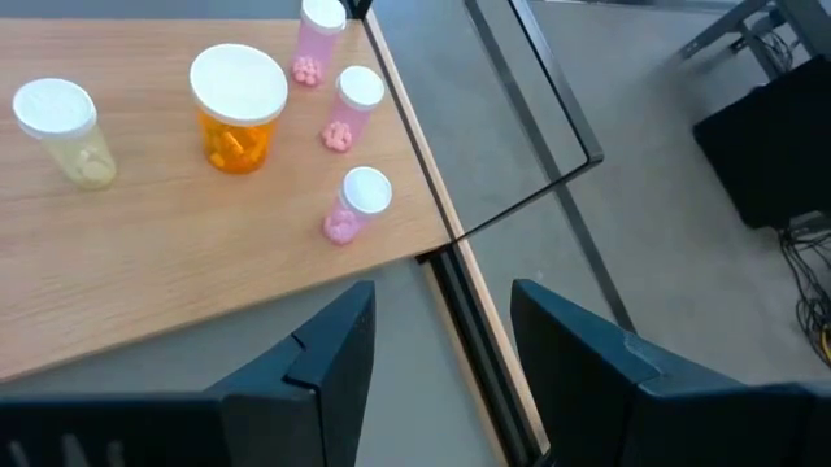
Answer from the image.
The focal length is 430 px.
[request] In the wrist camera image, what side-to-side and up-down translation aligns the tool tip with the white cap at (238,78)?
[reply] 9.5 centimetres to the left, 5.3 centimetres up
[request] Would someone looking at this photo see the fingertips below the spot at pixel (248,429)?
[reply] No
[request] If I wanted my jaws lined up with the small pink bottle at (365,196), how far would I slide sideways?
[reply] 3.4 centimetres to the left
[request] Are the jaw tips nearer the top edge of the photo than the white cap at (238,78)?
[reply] No
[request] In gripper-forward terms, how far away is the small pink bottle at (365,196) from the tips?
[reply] Roughly 11.5 centimetres
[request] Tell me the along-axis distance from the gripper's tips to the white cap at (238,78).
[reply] Roughly 12.4 centimetres
